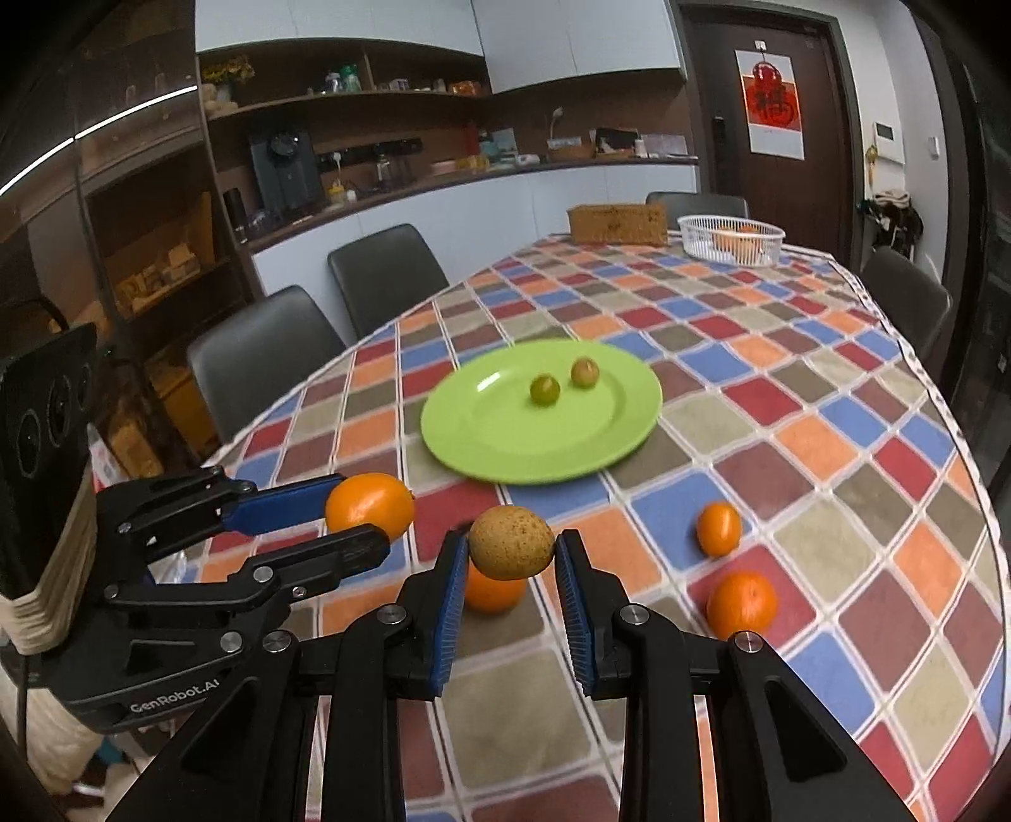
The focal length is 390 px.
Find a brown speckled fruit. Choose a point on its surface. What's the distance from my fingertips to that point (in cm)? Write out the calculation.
Where the fingertips would meet: at (514, 543), depth ≈ 12.9 cm
Brown speckled fruit: at (510, 540), depth ≈ 11.9 cm
Ahead = object depth - fingertip depth = 11.9 - 12.9 = -1.0 cm
Right of the fingertips ≈ -0.1 cm
Down from the fingertips ≈ -0.4 cm
Total distance = √(ahead² + right² + down²) = √((-1.0)² + (-0.1)² + (-0.4)²) = 1.1 cm
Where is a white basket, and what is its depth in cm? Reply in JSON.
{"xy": [735, 241], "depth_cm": 63.9}
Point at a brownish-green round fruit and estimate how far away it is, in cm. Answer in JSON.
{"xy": [545, 389], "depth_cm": 35.3}
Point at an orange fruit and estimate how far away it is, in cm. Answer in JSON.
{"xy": [380, 501], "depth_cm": 14.4}
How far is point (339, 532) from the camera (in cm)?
12.6
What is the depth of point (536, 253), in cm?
91.5
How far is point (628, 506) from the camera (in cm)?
26.0
